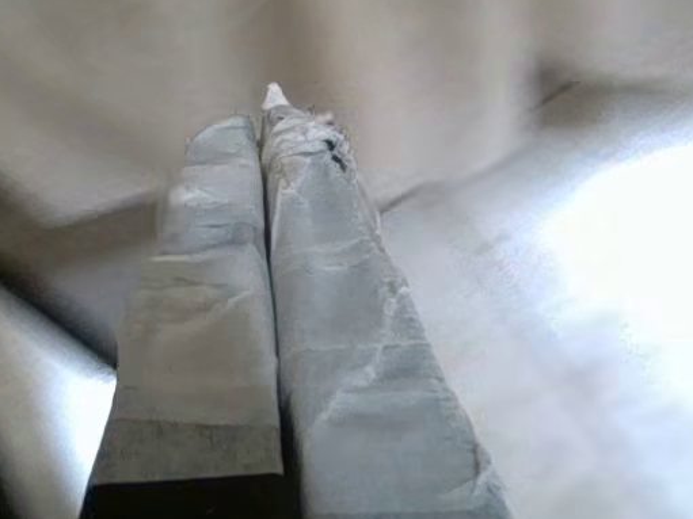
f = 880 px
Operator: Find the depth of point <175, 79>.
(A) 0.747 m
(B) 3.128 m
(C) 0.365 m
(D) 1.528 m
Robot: (C) 0.365 m
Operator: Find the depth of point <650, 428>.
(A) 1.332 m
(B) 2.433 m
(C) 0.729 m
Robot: (C) 0.729 m
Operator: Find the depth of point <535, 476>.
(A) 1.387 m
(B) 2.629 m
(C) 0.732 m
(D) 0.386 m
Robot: (C) 0.732 m
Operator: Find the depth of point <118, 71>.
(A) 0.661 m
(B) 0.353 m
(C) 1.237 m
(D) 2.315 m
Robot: (B) 0.353 m
